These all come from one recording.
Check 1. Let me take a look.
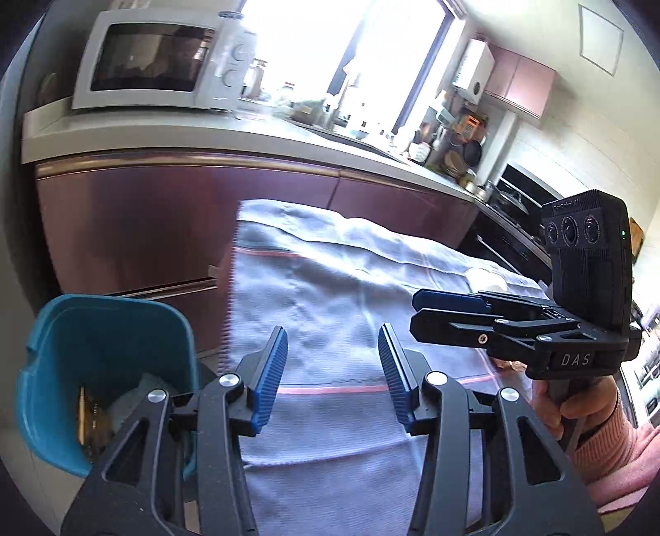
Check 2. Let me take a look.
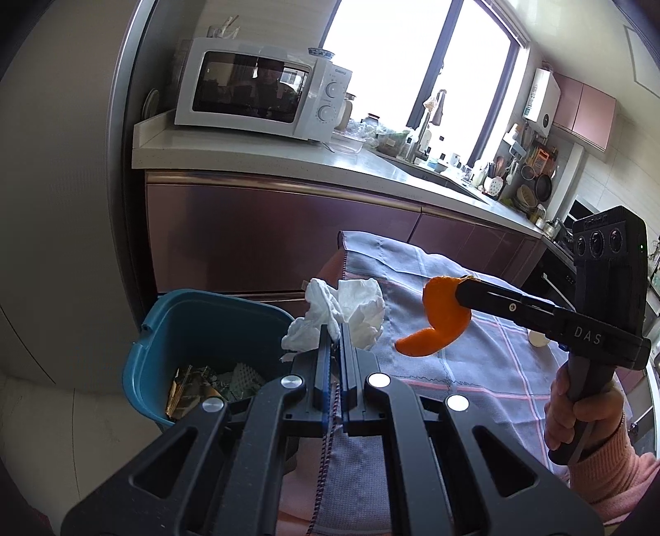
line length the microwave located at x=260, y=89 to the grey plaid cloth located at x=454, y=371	28.5 in.
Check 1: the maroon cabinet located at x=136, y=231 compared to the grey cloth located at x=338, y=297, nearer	The grey cloth.
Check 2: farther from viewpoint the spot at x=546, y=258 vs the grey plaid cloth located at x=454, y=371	The spot at x=546, y=258.
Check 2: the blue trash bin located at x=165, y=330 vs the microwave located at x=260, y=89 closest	The blue trash bin.
